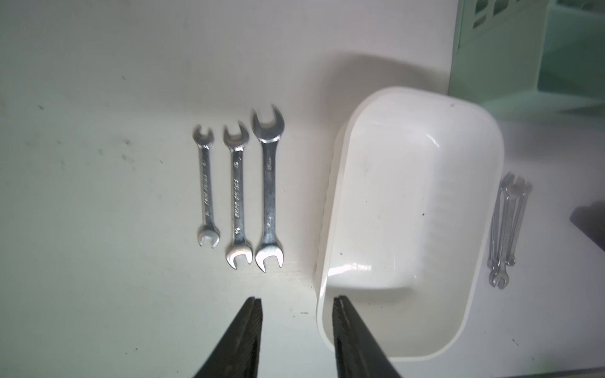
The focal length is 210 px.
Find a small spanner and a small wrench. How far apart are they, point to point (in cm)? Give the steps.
Small spanner: pixel (206, 232), depth ≈ 23.8 cm
Small wrench: pixel (528, 188), depth ≈ 29.0 cm
Difference across the image ≈ 42.1 cm
Depth difference = 29.0 - 23.8 = 5.2 cm
Straight-line distance = √(difference across the image² + depth difference²) = √(42.1² + 5.2²) = 42.4 cm
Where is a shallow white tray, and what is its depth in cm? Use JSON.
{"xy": [419, 147], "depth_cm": 26.1}
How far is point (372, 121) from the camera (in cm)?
24.9
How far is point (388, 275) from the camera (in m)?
0.275
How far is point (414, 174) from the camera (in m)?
0.264
